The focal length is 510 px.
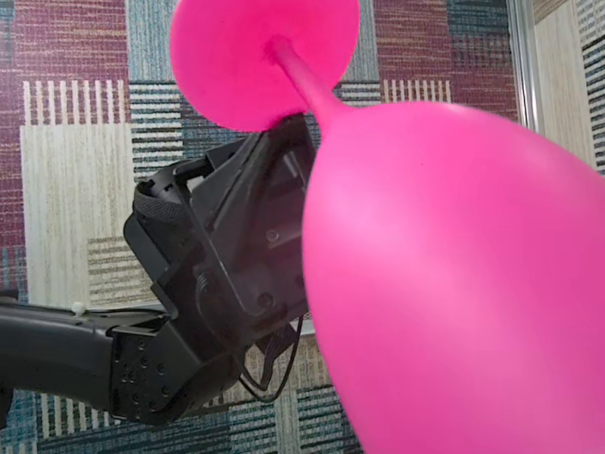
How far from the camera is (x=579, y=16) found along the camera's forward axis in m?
0.741

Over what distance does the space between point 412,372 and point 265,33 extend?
158 millimetres

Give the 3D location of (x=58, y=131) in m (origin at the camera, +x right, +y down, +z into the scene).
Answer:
(-0.336, -0.132, 0.795)

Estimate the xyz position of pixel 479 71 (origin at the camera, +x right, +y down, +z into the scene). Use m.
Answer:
(0.334, -0.274, 0.892)

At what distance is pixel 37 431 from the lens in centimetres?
79.0

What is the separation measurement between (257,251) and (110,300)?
23.57 inches

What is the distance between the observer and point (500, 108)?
898 mm

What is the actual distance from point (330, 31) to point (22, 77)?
70.8 centimetres

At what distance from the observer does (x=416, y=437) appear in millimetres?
79

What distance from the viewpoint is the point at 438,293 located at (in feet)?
0.266

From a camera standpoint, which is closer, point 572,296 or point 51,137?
point 572,296

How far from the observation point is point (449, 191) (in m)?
0.090

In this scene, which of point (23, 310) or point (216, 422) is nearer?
point (23, 310)

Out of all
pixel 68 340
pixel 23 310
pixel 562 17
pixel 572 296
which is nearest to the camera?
pixel 572 296

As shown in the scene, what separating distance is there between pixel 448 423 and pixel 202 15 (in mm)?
167

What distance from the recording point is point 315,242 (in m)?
0.110

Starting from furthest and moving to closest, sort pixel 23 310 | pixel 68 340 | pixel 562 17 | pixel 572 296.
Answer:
pixel 562 17, pixel 23 310, pixel 68 340, pixel 572 296

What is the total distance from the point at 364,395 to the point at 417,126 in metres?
0.052

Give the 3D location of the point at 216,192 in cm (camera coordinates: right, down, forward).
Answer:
(-4.0, -1.7, 26.2)

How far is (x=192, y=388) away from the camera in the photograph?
35.2 cm

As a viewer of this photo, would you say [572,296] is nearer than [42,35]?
Yes

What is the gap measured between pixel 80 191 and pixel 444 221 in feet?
2.584

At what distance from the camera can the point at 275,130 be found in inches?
9.50
